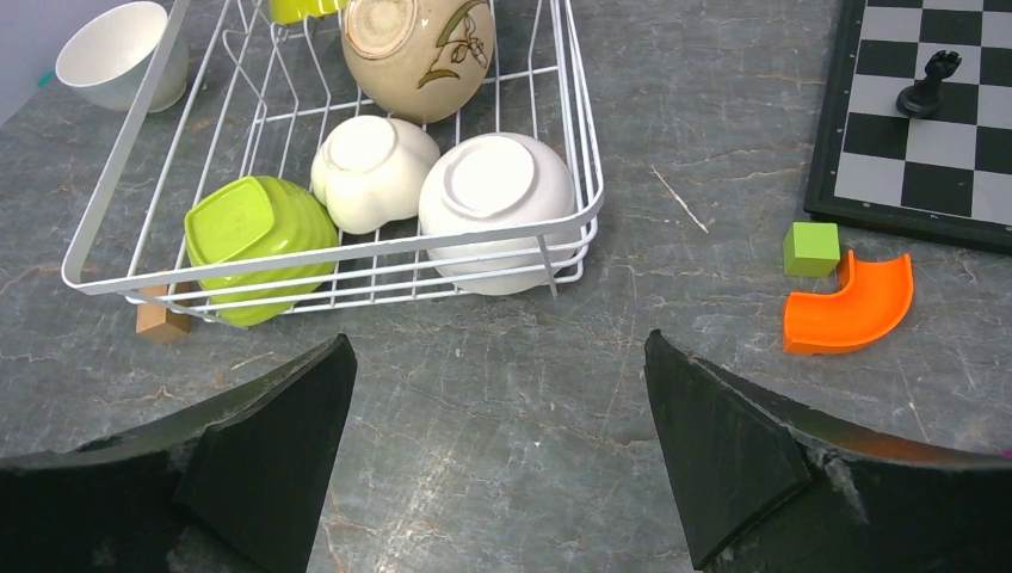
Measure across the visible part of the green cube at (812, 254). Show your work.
True size ≈ 3.4 cm
Edge pixels: (812, 221), (812, 277)
Apparent size = 277 - 221 = 56 px
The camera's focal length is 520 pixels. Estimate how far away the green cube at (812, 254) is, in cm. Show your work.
Distance = focal length · true size / apparent size = 520 · 3.4 / 56 = 31.6 cm
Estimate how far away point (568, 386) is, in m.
0.32
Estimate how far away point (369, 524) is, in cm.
30.7
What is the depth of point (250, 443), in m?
0.09
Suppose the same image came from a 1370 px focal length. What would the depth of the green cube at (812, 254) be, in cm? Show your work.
Distance = focal length · true size / apparent size = 1370 · 3.4 / 56 = 83.2 cm
